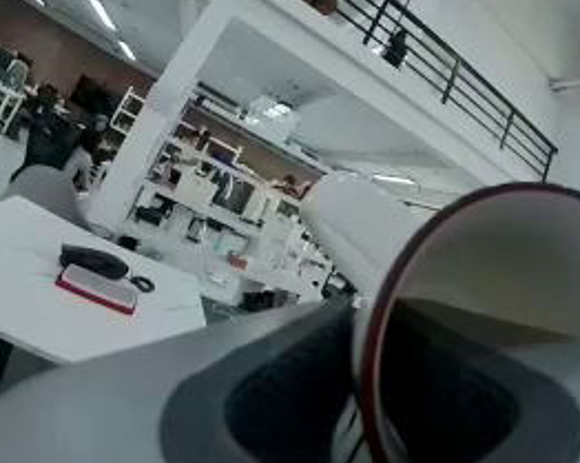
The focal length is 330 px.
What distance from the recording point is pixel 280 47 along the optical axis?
8.995 feet

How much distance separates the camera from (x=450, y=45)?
3551 mm

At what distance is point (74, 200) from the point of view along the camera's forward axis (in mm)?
1453

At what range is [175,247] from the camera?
307.3cm

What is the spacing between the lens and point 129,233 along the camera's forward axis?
2885 mm

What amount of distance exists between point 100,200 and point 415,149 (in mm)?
3977

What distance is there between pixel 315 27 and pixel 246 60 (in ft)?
5.962

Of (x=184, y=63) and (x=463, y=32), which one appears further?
(x=463, y=32)

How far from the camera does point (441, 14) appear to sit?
341.6cm

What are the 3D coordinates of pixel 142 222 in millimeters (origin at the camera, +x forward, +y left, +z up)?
(3194, 1395, 42)

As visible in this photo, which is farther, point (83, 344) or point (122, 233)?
point (122, 233)

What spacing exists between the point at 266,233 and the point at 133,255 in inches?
82.02

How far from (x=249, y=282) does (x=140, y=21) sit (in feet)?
14.523

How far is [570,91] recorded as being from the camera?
395.3 cm

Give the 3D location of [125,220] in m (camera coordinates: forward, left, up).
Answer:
(2.954, 1.459, 0.049)

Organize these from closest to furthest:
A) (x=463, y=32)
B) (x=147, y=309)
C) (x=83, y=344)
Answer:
(x=83, y=344) → (x=147, y=309) → (x=463, y=32)

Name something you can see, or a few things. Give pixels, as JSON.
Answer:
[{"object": "cup", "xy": [532, 293]}]

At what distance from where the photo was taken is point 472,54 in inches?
144.02
